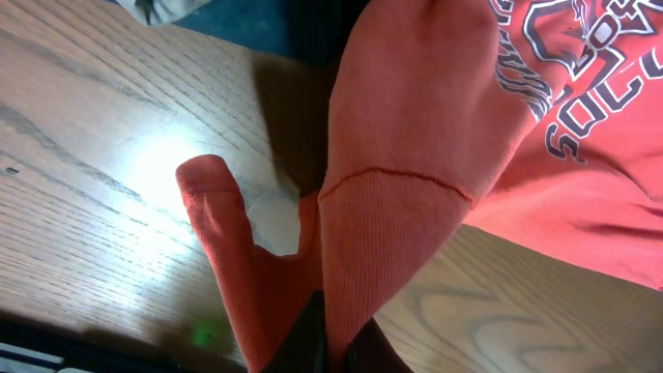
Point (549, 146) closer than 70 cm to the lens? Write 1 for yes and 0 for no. 1
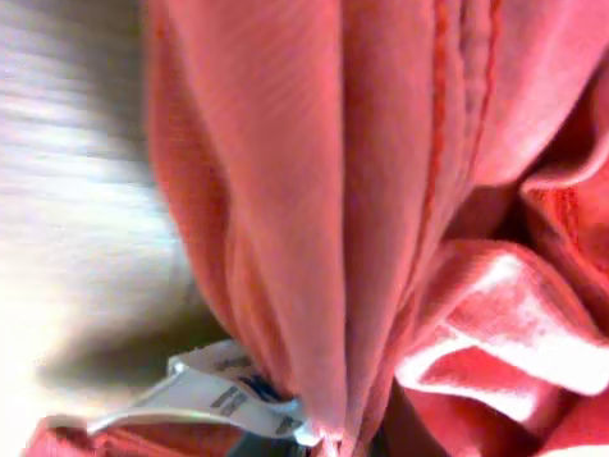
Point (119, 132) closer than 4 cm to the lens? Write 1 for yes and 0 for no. 0
